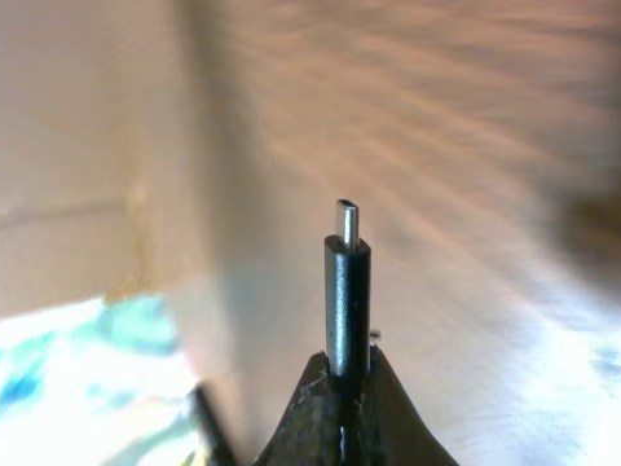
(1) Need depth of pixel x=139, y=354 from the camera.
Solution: ~0.966 metres
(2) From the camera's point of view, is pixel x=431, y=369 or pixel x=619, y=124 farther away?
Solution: Pixel x=431, y=369
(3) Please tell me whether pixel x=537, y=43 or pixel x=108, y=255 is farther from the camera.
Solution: Pixel x=108, y=255
